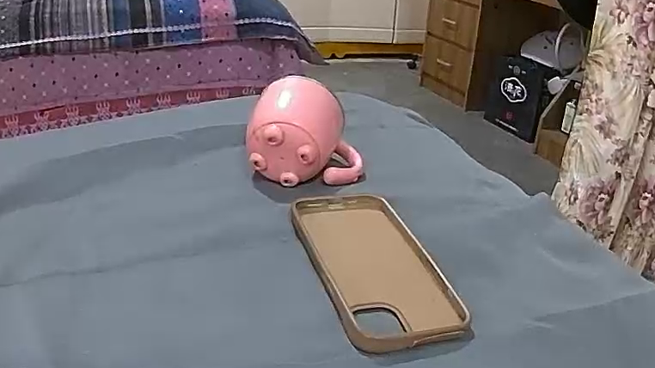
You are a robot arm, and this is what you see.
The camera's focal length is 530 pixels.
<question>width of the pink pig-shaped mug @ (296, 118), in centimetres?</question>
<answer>About 8.1 cm</answer>
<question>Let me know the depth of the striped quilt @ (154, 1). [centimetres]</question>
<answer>About 120.1 cm</answer>
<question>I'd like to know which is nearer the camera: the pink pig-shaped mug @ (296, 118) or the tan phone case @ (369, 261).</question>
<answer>The tan phone case</answer>
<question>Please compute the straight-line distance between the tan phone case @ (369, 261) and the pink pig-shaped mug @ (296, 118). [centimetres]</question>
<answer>About 13.6 cm</answer>
